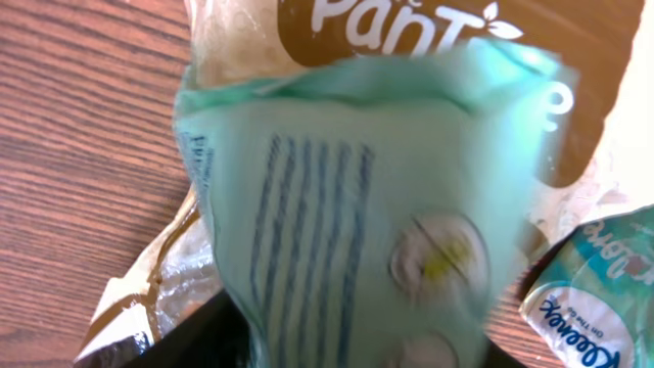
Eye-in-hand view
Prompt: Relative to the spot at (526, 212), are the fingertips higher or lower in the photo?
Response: lower

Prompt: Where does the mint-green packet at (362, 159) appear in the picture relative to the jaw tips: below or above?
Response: above

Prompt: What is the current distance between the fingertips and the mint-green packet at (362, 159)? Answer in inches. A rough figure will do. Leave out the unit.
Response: 2

